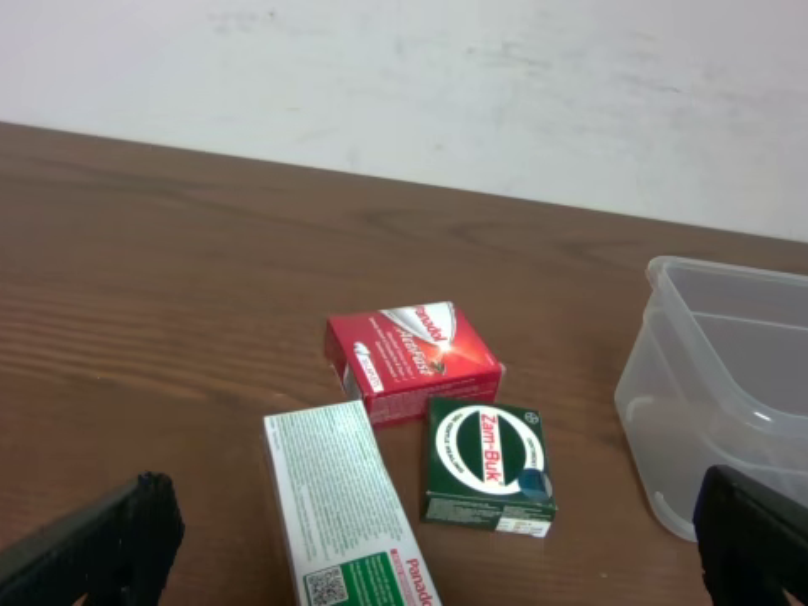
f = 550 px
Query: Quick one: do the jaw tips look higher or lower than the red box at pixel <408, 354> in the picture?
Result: Lower
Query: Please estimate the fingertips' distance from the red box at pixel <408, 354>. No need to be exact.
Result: 9 inches
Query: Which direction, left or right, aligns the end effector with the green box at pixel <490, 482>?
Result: Right
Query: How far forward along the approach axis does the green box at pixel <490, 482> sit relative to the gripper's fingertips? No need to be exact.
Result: 5 inches
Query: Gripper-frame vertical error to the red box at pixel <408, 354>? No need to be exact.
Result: 4 inches down
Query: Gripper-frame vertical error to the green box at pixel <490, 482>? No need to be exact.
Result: 5 inches down
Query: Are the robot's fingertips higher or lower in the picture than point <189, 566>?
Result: Higher
